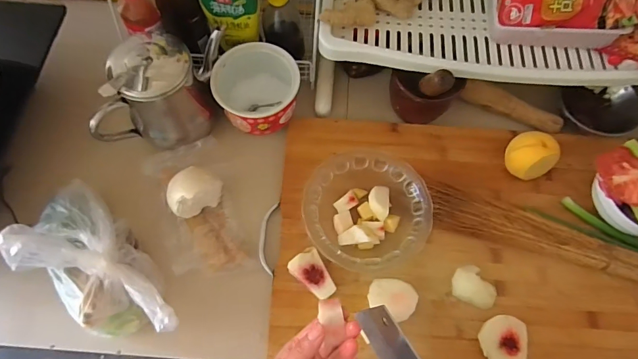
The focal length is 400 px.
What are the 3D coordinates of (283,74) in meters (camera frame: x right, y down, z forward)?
(-0.058, -0.169, 0.639)

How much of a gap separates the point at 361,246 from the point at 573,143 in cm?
38.2

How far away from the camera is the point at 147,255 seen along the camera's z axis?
1.737ft

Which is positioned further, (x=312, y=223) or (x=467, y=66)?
(x=467, y=66)

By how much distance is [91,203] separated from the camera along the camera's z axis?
1.683ft

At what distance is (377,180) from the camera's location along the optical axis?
56.1cm

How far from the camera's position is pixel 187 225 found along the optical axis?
54.6cm

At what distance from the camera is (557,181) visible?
1.973ft

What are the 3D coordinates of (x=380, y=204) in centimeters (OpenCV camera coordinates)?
(8.3, 3.3, 53.8)

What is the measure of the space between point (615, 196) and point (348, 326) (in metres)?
0.425

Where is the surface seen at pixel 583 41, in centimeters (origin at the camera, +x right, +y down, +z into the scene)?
(37.0, -19.4, 55.5)

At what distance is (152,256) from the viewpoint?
1.772ft

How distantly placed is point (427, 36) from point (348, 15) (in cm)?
12.3

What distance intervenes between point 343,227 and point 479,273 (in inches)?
7.78

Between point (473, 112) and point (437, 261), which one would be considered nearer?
point (437, 261)

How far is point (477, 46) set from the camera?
574 millimetres

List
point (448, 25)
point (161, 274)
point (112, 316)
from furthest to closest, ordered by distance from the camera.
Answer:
point (448, 25)
point (161, 274)
point (112, 316)

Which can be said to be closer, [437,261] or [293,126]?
[437,261]

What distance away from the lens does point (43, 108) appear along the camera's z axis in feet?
1.989

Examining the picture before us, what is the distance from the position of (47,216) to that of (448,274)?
1.719 ft

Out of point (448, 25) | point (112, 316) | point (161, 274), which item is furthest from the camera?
point (448, 25)

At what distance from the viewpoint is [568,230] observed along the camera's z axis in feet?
1.773

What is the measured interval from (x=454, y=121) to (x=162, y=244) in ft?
1.568
